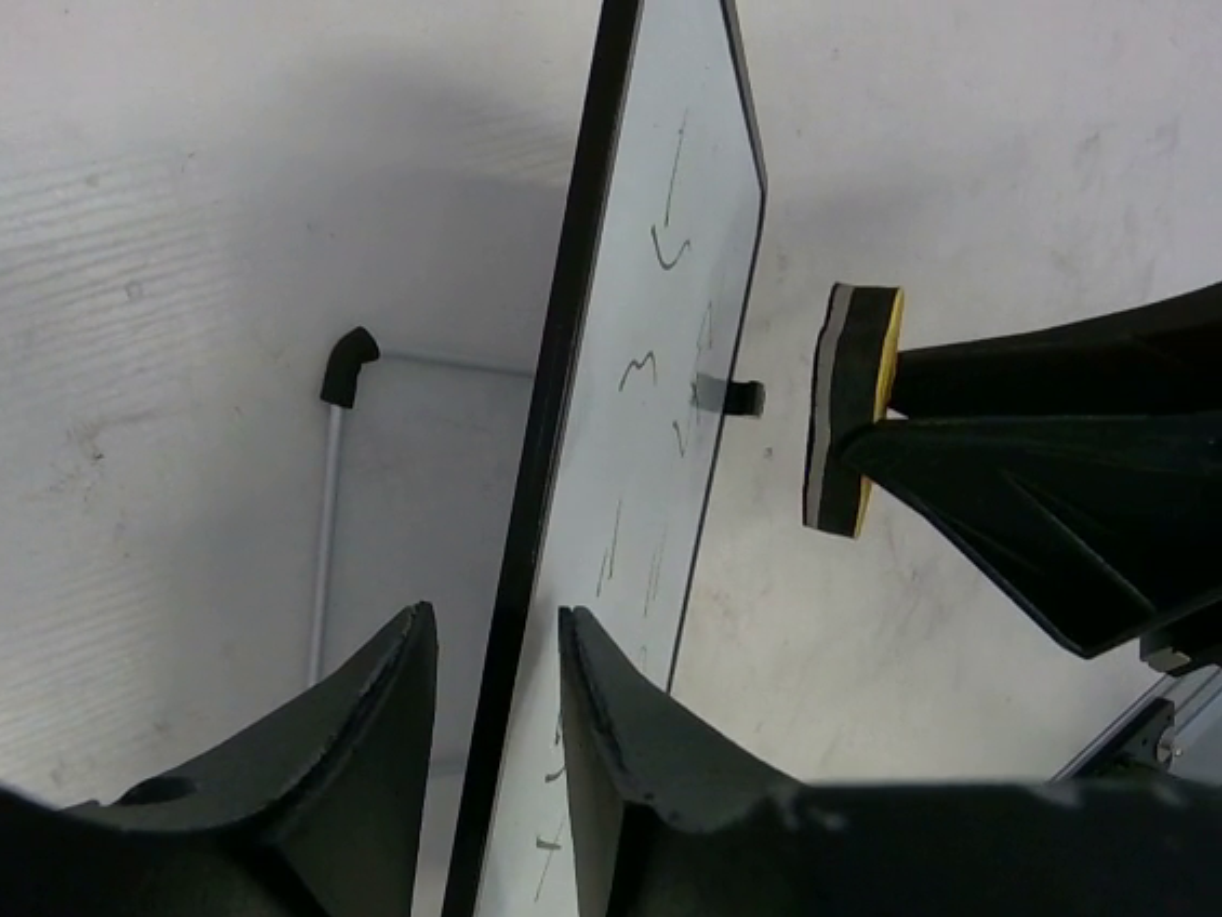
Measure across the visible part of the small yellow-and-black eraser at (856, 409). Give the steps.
Physical span: about 1.8 cm
Edge pixels: (813, 404), (883, 413)
Span in the image = sqrt((883 - 813)^2 + (413 - 404)^2) = 71 px
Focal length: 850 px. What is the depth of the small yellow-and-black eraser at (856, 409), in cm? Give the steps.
Depth = focal length * physical span / span in the image = 850 * 1.8 / 71 = 21.5 cm
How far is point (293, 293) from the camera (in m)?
0.26
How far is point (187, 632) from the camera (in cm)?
26.0
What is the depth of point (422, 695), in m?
0.13
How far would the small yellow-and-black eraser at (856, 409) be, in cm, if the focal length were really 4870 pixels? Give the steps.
Depth = focal length * physical span / span in the image = 4870 * 1.8 / 71 = 123.5 cm
